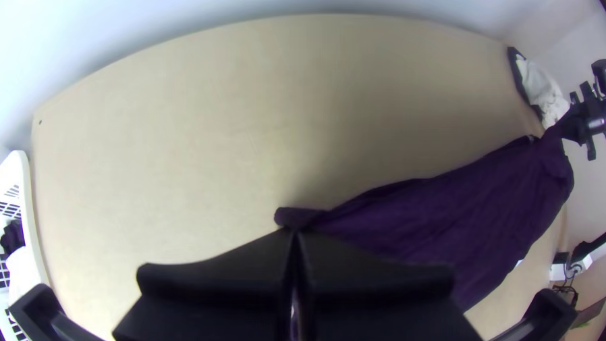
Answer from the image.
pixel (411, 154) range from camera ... 0.237 m
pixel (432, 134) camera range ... 0.251 m
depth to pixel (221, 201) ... 0.185 m
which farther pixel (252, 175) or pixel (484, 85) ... pixel (484, 85)
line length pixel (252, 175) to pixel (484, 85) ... 0.437 m
